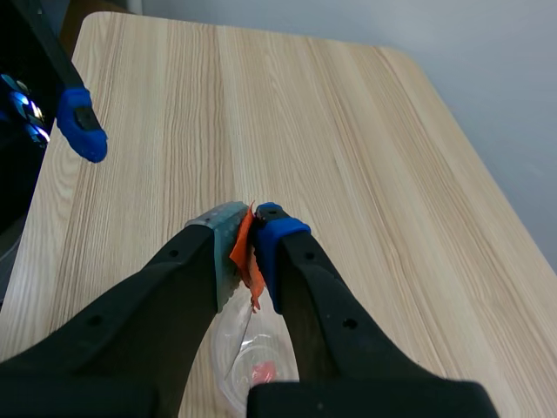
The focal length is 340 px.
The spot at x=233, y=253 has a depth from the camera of four inches.
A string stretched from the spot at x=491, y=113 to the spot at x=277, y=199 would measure twenty-two inches.
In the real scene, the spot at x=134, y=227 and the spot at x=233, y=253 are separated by ten inches, point to point.
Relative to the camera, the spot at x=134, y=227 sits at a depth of thirteen inches.
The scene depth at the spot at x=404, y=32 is twenty-six inches.
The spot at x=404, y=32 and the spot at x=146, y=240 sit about twenty-five inches from each other.
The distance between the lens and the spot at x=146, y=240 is thirteen inches.
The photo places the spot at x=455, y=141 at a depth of twenty-two inches.
